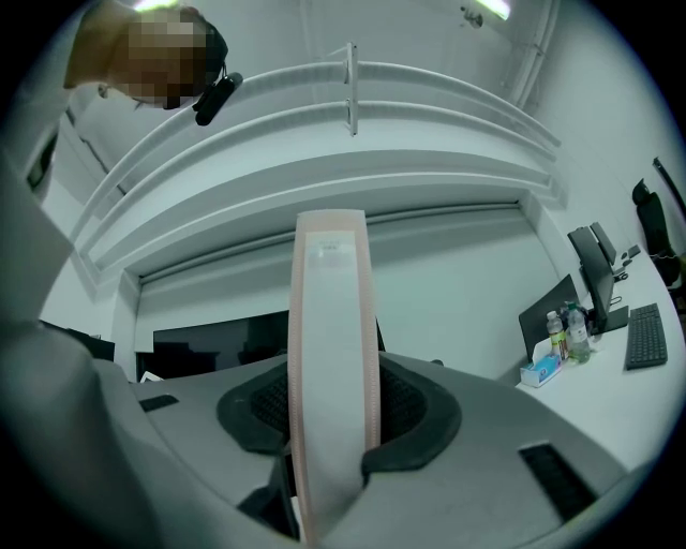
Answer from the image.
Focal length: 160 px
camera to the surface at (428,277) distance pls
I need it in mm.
Around 788 millimetres
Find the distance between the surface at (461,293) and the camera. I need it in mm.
Around 741 millimetres
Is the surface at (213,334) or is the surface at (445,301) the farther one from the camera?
The surface at (445,301)
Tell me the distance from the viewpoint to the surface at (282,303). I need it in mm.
Around 768 millimetres
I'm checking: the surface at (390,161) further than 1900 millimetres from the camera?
Nope
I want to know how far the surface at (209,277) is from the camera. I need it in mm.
Around 844 millimetres
